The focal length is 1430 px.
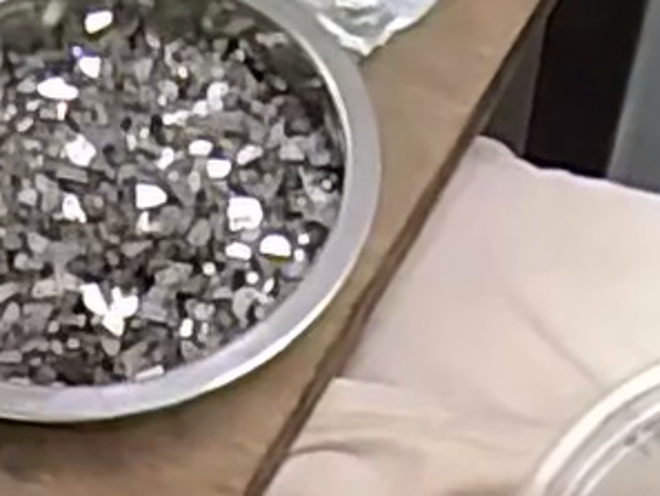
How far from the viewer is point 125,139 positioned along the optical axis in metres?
0.312

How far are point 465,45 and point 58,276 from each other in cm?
12.8

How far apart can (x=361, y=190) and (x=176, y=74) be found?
0.183ft

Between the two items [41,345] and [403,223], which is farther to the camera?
[403,223]

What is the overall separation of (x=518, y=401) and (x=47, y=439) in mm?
111

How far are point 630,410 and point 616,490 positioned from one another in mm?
54

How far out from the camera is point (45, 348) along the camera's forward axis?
0.293m

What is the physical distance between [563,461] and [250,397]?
7.2cm

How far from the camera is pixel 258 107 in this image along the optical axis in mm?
336

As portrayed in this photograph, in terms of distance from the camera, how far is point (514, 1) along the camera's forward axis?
1.225 feet

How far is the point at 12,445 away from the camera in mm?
305

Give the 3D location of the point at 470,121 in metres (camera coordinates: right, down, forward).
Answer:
(0.034, -0.031, 0.352)

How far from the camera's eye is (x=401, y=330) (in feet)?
1.178

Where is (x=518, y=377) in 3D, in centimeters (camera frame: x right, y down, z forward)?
(4.6, 3.1, 34.9)

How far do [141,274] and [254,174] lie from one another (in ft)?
0.129

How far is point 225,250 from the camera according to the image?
11.88 inches

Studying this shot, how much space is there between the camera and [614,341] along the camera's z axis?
0.355m

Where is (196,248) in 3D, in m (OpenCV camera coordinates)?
(-0.028, 0.000, 0.301)

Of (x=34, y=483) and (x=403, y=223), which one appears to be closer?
(x=34, y=483)

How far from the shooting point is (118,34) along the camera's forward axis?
362mm
